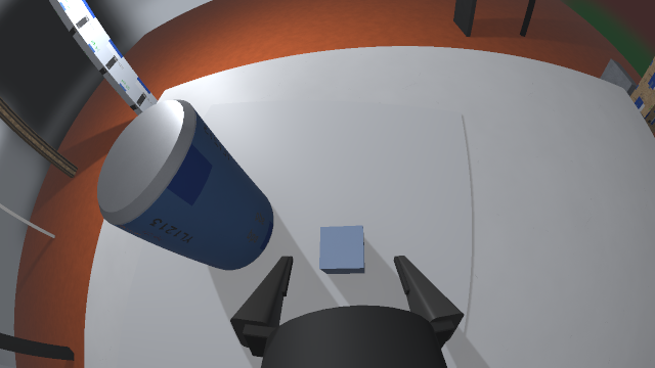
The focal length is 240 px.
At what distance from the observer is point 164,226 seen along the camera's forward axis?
0.088m

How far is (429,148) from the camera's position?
189mm

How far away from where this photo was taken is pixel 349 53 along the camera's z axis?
0.278 metres

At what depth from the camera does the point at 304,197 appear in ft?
0.613

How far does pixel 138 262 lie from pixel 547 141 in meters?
0.442

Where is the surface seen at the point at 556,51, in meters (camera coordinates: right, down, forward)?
(1.999, -1.158, 1.153)

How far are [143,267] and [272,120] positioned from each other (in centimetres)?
20.4

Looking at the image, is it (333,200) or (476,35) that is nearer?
(333,200)

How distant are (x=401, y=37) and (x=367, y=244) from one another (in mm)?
1640

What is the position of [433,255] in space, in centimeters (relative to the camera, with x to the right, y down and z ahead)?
(7.3, 4.9, 14.9)

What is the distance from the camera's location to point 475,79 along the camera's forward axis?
22.6 cm

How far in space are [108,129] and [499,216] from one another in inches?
108.26

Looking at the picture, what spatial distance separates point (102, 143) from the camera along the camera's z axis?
1.501 m

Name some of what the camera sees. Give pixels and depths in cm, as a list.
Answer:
- can (183, 189): 8.7 cm
- cube (342, 249): 13.6 cm

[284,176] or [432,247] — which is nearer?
[432,247]

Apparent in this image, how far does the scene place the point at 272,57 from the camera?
4.721 feet

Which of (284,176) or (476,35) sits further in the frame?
(476,35)

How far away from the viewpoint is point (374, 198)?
177 mm
